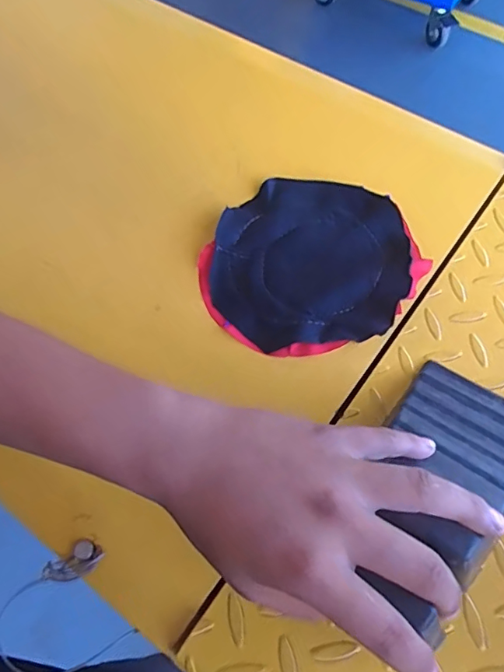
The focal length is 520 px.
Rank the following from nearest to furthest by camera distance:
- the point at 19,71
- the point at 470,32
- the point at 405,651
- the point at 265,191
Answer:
the point at 405,651
the point at 265,191
the point at 19,71
the point at 470,32

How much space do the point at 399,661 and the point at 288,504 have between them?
0.264 feet

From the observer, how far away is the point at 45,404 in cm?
25.7

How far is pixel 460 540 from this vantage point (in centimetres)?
25.6

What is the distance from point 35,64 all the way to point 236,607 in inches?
45.90

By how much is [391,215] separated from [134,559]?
1.058 ft

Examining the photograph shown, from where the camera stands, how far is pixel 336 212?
0.44 metres

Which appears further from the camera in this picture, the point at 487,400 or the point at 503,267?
the point at 503,267

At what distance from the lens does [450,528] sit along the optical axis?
25.6 centimetres

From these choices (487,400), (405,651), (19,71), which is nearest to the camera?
(405,651)

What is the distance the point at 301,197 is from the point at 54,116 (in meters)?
1.02

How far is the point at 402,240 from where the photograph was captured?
41.1cm

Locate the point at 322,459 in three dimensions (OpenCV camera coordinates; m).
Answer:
(0.034, 0.059, 0.252)

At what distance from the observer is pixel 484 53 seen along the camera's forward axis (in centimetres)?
218.6

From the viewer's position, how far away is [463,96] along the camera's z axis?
2.29m

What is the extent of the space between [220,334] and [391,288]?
133 millimetres

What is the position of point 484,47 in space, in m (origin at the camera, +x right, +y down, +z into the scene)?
(0.967, -1.201, 2.179)

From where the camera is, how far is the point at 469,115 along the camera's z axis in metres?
2.33

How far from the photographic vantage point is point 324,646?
0.989ft

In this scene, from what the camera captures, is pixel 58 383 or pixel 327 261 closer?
pixel 58 383

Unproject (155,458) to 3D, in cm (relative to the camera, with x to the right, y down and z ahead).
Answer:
(-4.8, 6.1, 26.0)

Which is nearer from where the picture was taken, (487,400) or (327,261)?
(487,400)

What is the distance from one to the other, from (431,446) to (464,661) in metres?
0.12
